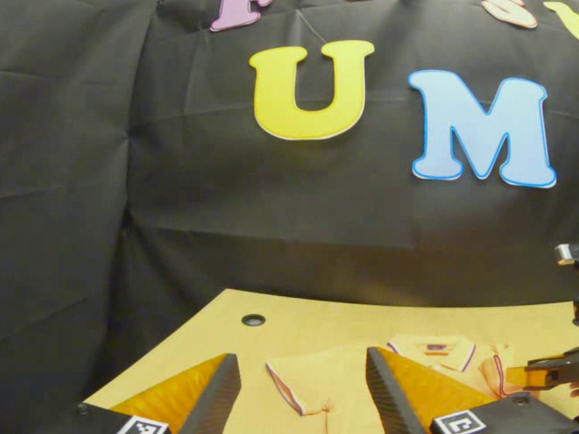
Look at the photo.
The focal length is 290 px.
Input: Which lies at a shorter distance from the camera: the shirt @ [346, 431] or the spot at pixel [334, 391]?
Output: the shirt @ [346, 431]
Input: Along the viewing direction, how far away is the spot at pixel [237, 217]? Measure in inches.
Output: 32.9 inches
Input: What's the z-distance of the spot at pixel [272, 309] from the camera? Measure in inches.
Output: 28.1 inches
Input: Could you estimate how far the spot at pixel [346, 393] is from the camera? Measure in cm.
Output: 38.9 centimeters
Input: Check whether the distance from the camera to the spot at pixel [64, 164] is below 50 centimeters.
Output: nope
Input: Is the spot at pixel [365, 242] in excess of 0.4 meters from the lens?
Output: yep
